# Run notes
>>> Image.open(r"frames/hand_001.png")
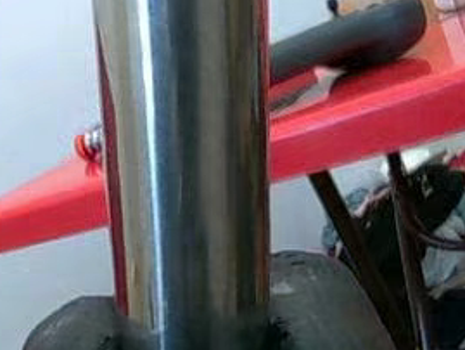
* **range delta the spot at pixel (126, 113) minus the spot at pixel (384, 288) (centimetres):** -79.0
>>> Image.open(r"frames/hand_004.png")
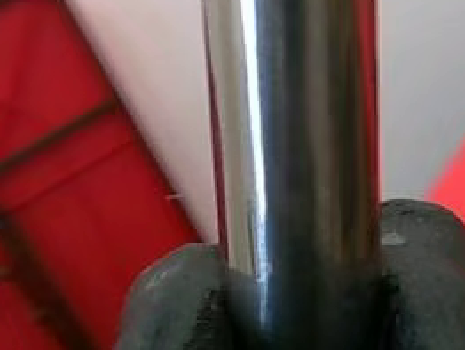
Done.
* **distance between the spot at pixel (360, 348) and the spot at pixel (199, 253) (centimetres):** 2.1
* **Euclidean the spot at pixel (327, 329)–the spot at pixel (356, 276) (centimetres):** 0.6
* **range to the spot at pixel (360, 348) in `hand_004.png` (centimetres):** 7.7
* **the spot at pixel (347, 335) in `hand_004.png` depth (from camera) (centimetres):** 7.7
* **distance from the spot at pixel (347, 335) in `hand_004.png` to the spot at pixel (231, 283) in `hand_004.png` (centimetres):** 1.3
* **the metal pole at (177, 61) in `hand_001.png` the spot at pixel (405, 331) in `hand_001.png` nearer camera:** metal pole at (177, 61) in `hand_001.png`
